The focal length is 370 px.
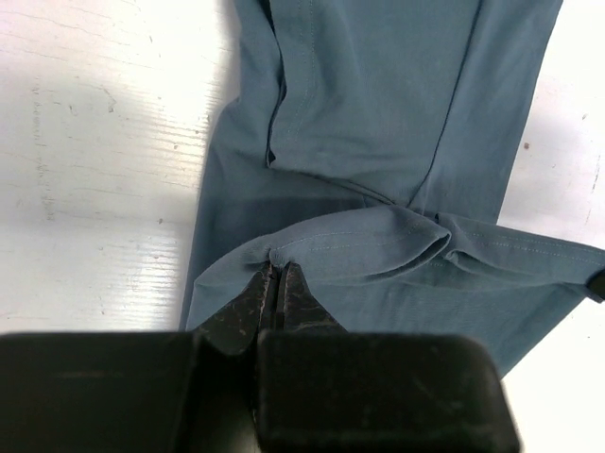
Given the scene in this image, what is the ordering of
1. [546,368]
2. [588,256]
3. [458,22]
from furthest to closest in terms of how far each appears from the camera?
[546,368] → [458,22] → [588,256]

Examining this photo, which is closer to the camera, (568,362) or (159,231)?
(159,231)

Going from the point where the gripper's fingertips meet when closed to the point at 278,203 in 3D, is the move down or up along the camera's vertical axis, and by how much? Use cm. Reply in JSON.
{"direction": "up", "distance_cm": 3.3}

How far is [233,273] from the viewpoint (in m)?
0.17

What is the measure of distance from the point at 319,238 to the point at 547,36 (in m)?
0.27

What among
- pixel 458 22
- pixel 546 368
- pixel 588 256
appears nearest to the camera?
pixel 588 256

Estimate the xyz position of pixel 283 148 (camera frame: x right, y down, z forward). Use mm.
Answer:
(-7, -46, 209)

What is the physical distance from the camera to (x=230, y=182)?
0.21 m

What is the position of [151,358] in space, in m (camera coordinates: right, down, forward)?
(-0.013, 0.012, 0.033)

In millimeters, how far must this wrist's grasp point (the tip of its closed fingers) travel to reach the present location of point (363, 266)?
46

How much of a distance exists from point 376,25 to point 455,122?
90 mm

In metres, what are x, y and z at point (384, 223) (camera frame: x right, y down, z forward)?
(0.044, -0.003, 0.183)

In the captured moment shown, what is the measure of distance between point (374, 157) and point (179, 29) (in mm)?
135

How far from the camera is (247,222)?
22.2 cm

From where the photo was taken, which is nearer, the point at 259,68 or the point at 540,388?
the point at 259,68

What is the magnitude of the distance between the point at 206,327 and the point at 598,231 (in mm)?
448

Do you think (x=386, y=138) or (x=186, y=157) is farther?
(x=386, y=138)

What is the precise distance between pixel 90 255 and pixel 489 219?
0.954 ft

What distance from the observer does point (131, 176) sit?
0.652 ft

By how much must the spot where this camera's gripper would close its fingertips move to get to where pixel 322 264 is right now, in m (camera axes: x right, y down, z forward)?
(0.017, -0.002, 0.011)

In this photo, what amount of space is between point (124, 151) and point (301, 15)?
4.57 inches

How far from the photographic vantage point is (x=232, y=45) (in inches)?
7.95

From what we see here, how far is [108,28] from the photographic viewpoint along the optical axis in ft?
0.59

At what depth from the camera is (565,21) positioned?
29.3 cm

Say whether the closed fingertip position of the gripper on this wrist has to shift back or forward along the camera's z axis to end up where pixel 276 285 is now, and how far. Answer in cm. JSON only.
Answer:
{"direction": "back", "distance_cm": 3.3}

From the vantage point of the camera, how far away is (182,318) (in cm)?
22.8

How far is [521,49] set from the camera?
0.27 metres
